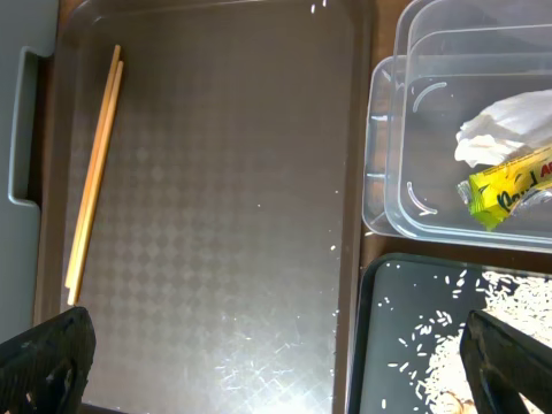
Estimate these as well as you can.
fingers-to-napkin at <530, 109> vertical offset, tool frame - Up 2.6cm
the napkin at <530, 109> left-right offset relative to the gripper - Right 17.5cm
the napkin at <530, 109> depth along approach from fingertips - 18.6cm
